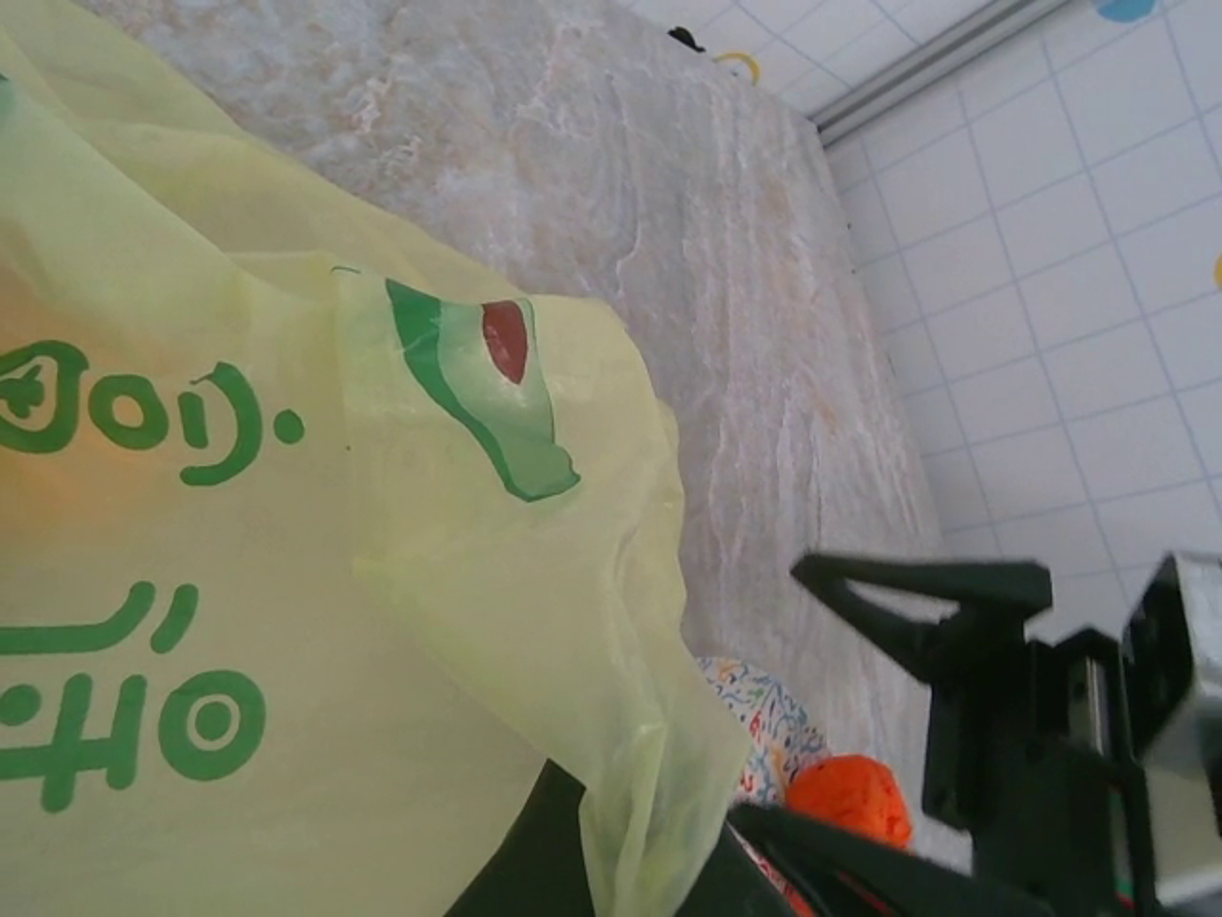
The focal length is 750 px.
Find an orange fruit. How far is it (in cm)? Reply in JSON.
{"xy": [852, 797], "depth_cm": 37.4}
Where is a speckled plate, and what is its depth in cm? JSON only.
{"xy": [760, 698], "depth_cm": 39.8}
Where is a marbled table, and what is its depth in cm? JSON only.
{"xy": [650, 211], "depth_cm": 47.0}
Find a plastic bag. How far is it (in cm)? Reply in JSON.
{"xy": [287, 574], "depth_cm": 22.7}
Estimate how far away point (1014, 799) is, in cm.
22.2
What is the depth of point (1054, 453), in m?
0.682
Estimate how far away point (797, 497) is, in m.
0.508
